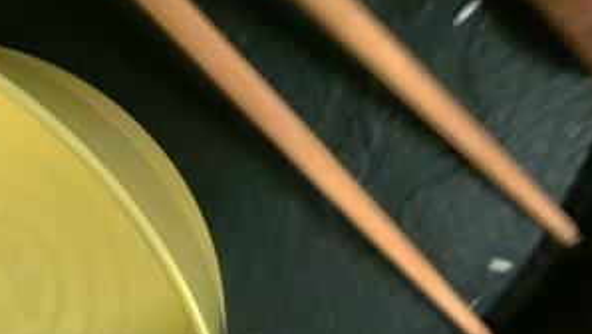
Input: How distant is the surface at (519, 251) from the surface at (285, 144)? Report lengths in cm. Roughly is fine. Digits only.
Output: 8
Input: Let me know the depth of the surface at (80, 36). Report lengths in cm. Roughly is fine. Digits only.
Output: 15
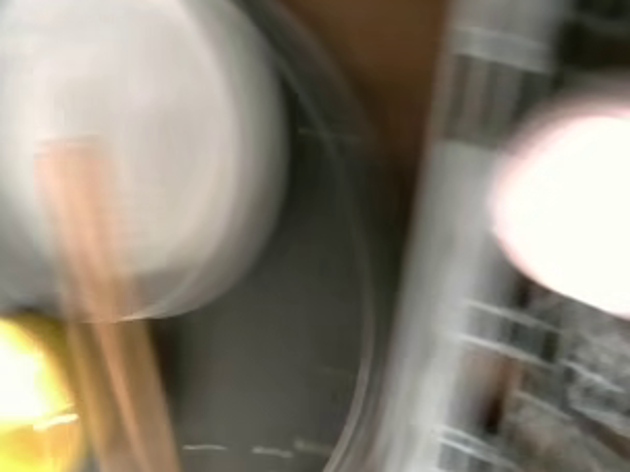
Input: How distant is the surface at (575, 309) from the surface at (34, 433)? Report lengths in cm. Roughly is fine. Digits only.
Output: 32
Input: Let me know the depth of the surface at (245, 5). Report lengths in cm. Roughly is fine. Digits only.
Output: 30
